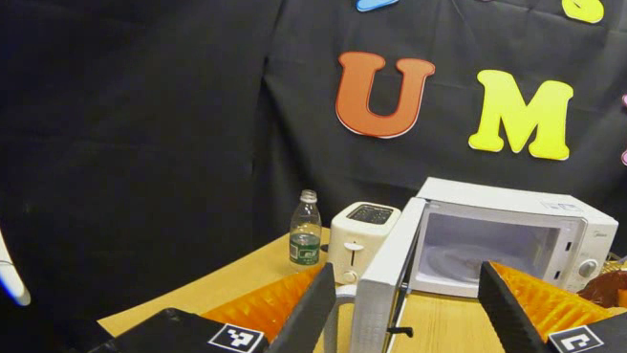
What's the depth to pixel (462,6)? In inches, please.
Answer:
approximately 29.9 inches
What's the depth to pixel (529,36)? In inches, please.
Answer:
approximately 27.3 inches
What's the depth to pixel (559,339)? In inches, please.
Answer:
approximately 2.2 inches
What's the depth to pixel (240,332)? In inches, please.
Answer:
approximately 3.4 inches
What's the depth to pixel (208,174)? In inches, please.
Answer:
approximately 34.1 inches
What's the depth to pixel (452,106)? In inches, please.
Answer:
approximately 32.2 inches
